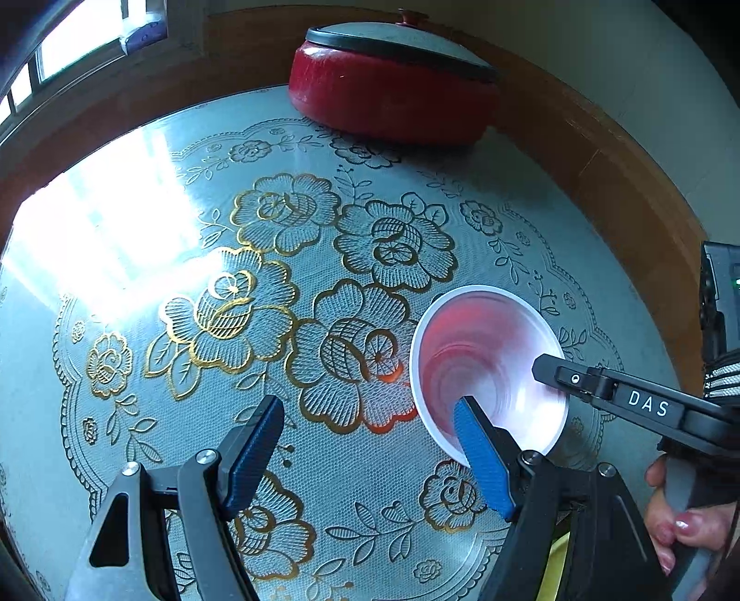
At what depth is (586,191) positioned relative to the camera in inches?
30.98

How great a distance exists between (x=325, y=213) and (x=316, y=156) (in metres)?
0.104

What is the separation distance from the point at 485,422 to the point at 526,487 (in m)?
0.032

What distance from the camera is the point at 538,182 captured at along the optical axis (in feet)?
1.266

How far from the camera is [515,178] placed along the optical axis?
0.367 meters

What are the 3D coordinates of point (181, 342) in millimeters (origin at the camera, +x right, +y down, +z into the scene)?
(-136, 15, 175)

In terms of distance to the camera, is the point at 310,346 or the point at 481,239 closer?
the point at 310,346

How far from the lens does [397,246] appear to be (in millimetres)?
248

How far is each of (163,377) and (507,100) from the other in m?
1.441

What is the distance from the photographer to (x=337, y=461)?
16.3 cm

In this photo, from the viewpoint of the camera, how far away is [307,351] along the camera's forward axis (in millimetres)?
192

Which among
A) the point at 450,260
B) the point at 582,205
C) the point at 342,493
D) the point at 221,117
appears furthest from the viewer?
the point at 582,205

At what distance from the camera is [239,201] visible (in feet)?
0.793

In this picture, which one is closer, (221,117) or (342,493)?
(342,493)

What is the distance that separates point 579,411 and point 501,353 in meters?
0.121

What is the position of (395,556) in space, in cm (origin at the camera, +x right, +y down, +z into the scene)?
(1.8, 15.3, 13.9)

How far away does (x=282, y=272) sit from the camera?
0.707 feet

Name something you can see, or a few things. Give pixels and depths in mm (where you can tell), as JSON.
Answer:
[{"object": "floral lace mat", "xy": [278, 287]}, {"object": "grey lid", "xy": [391, 35]}, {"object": "small bowl", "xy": [486, 365], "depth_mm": 204}]
